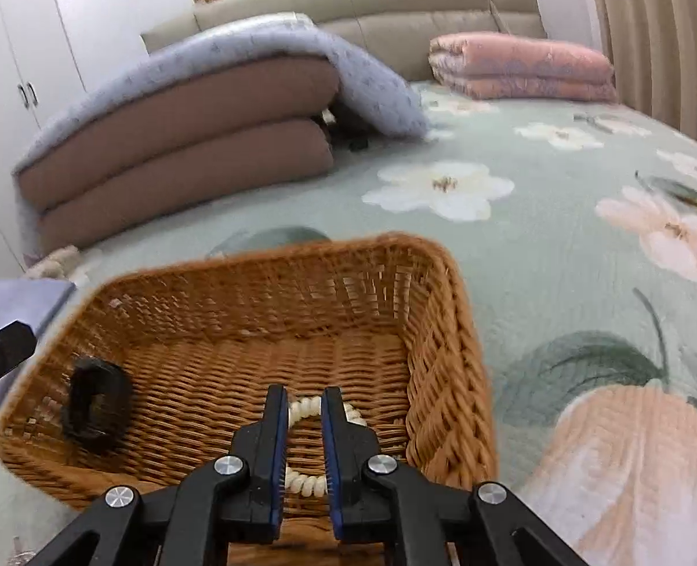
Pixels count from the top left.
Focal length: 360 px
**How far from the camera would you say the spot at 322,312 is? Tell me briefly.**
Depth: 241 millimetres.

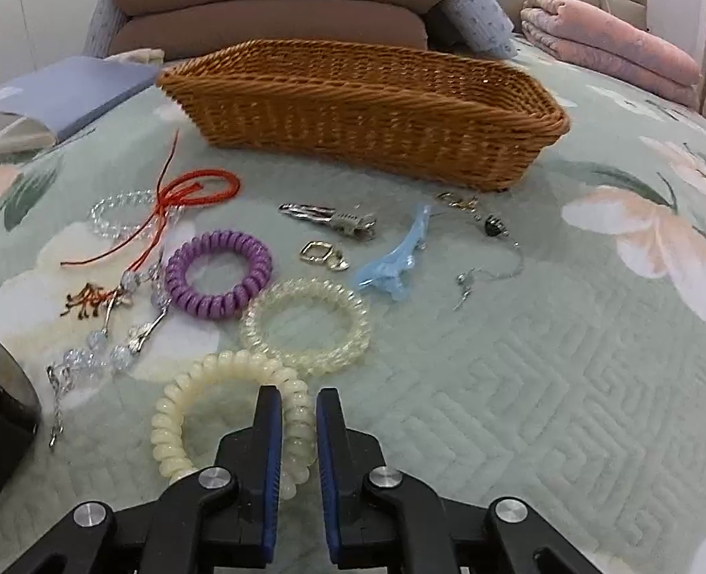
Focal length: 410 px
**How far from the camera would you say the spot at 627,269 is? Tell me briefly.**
Depth: 210 millimetres.

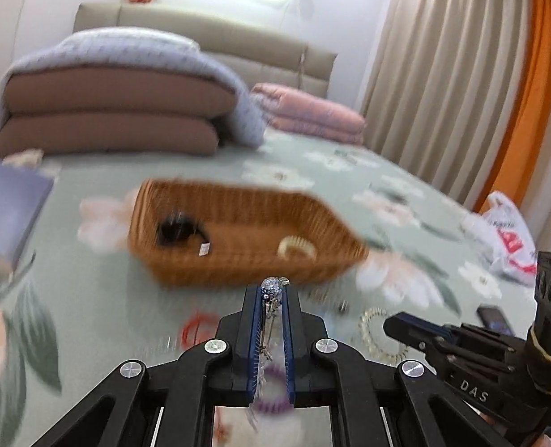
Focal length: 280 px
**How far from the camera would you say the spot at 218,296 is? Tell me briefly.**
Depth: 302 millimetres.

